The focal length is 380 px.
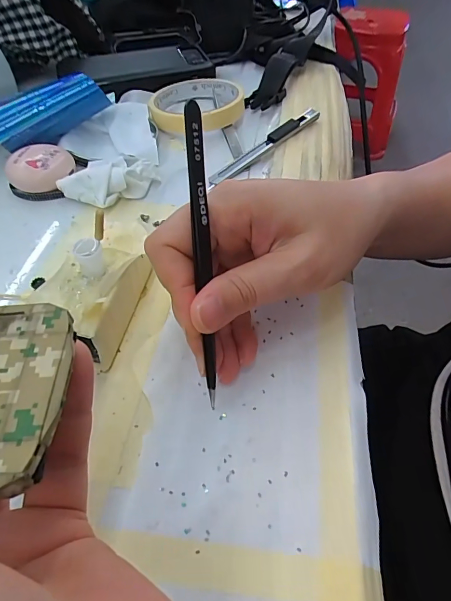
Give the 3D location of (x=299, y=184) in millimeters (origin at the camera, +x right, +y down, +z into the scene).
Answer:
(35, -56, 183)

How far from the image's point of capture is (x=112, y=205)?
283 millimetres

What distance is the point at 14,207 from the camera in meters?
0.29

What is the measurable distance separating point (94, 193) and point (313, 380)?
20.0cm

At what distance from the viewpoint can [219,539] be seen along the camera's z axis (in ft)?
0.50

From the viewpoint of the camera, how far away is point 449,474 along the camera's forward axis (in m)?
0.26

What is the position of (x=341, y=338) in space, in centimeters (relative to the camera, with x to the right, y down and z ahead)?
(6.5, 2.1, 21.3)

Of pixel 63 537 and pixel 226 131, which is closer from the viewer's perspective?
pixel 63 537

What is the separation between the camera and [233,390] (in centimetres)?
19.2

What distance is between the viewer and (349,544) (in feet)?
0.50

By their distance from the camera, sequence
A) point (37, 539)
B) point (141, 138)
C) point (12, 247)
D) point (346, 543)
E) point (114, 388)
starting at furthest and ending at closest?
point (141, 138)
point (12, 247)
point (114, 388)
point (346, 543)
point (37, 539)

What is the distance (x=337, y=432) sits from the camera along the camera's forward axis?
0.586 feet

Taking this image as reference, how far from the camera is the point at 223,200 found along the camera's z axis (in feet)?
0.54

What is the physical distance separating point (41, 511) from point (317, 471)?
0.11m

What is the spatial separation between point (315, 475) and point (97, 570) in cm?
9.9

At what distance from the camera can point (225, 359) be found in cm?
18.9

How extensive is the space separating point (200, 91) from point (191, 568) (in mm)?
400

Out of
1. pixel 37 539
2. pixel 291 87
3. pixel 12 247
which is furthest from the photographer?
pixel 291 87

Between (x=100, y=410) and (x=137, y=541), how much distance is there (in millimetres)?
60

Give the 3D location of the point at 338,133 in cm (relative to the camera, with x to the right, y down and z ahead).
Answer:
(10.4, -15.4, 35.3)

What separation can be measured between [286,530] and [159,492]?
5.5 centimetres

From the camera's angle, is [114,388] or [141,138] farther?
[141,138]

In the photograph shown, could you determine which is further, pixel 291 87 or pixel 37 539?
pixel 291 87
